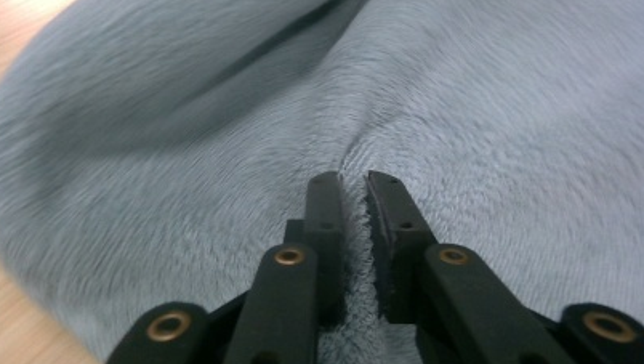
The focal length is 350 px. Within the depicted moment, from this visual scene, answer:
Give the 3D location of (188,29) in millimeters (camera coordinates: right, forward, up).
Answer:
(-46, 117, 52)

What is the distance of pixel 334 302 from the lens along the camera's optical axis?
0.078m

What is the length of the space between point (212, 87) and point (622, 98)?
6.73 inches

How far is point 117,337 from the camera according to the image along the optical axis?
0.286 feet

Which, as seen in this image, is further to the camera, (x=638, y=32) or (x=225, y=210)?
(x=638, y=32)

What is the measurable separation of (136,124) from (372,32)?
98mm

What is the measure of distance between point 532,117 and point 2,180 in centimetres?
17.8

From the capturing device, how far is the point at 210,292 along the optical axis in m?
0.093

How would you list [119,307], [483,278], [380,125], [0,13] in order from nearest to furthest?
[483,278] < [119,307] < [380,125] < [0,13]

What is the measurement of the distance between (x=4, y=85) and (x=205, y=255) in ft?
0.220

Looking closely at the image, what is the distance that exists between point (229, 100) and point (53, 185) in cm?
6.0

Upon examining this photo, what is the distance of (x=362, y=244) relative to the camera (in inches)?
3.79

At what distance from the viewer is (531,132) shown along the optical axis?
0.135 metres

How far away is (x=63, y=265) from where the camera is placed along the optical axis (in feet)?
0.301

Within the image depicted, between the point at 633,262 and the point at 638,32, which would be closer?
the point at 633,262

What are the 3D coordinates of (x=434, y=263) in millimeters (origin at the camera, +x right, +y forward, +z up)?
(22, 69, -16)

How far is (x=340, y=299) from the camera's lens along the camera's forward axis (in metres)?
0.079

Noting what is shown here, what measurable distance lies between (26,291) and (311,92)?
4.24 inches

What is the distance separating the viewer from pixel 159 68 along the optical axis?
0.100m

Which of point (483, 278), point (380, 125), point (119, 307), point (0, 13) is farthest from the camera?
point (0, 13)

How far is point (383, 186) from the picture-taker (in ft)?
0.314

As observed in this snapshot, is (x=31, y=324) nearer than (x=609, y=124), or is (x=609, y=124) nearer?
(x=31, y=324)

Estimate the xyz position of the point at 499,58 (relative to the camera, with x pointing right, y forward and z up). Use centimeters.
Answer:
(7.9, 15.6, 5.5)
